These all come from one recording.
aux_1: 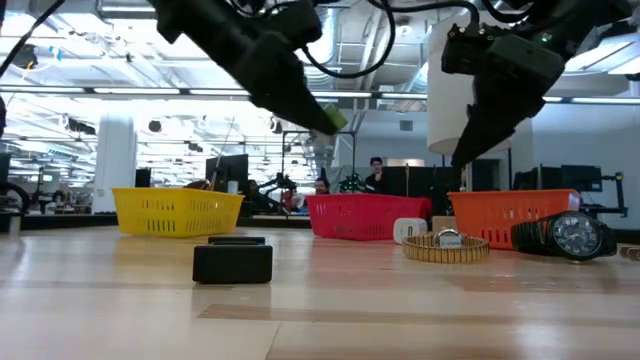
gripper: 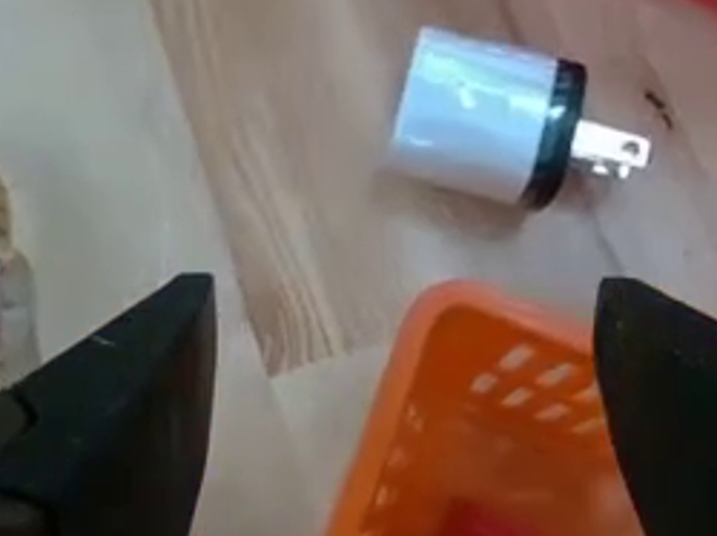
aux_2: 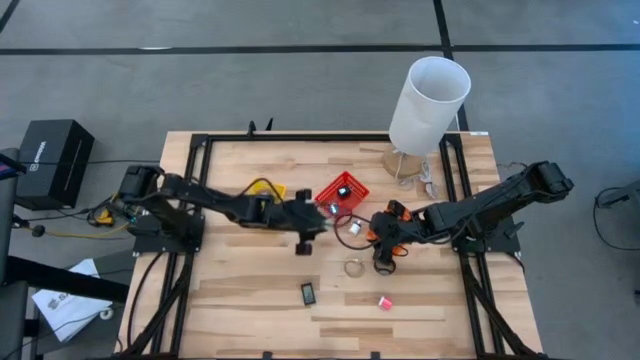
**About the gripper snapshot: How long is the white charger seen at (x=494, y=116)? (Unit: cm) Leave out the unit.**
5.2

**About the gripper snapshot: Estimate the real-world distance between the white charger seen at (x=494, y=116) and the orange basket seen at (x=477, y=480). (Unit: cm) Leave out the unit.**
7.3

